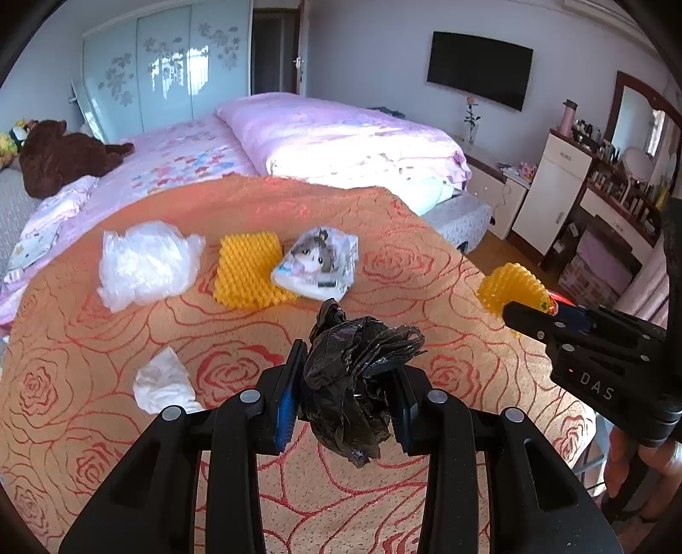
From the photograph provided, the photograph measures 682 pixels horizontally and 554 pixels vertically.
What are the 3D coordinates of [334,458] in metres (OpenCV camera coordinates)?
(-0.004, 0.106, 0.135)

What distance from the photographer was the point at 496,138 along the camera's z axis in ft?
4.932

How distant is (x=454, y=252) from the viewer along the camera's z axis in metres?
0.289

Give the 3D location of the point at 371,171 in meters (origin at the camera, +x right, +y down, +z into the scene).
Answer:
(0.094, -0.346, 0.753)

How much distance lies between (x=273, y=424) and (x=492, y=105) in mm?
2229

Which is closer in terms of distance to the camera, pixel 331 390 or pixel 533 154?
pixel 331 390

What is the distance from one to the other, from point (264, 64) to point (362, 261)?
154.23 inches

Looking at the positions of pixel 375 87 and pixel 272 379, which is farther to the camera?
pixel 375 87

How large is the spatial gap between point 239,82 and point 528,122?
328.6 cm

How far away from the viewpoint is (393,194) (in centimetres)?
38.6

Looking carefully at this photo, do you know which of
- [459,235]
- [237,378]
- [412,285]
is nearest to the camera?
[237,378]

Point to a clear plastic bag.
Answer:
(145, 264)

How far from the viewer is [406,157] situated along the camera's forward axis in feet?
2.617

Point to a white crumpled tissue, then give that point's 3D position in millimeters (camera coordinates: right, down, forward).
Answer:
(163, 383), at (-107, 60, 124)

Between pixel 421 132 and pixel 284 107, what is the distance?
0.682 metres

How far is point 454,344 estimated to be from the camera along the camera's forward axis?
0.664 ft

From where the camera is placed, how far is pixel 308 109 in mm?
988

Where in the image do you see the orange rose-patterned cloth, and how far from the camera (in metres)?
(231, 373), 0.166 metres

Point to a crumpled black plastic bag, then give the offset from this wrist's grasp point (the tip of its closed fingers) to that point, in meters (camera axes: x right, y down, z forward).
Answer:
(353, 374), offset (0.004, -0.005, -0.046)

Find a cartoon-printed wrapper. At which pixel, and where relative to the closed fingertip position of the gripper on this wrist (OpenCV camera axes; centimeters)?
(319, 264), offset (-1.7, -5.1, 7.7)

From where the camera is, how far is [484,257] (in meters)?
1.297

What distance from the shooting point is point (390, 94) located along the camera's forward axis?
7.200 ft
